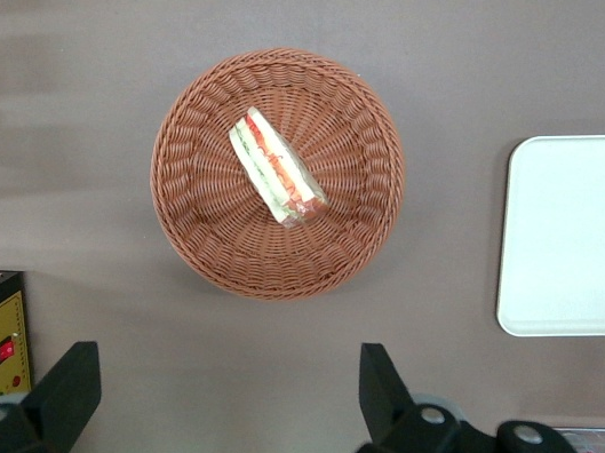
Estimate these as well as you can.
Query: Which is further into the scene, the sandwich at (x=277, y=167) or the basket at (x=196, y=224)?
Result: the basket
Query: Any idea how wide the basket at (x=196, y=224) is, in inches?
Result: 11.5 inches
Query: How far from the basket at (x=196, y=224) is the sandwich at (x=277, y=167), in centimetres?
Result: 15.2 centimetres
